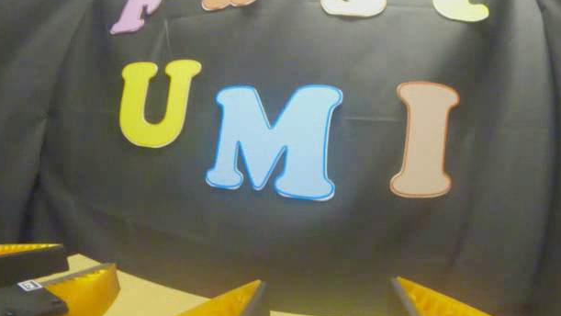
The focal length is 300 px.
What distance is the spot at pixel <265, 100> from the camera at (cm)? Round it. 75 centimeters, roughly.
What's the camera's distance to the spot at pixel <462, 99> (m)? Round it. Close to 0.60 meters.
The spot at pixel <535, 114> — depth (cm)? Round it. Looks like 51 centimeters.
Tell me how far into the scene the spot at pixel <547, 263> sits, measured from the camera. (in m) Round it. 0.43 meters, roughly.
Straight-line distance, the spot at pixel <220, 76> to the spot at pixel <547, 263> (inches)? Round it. The distance is about 40 inches.
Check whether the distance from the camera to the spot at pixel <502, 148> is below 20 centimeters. No
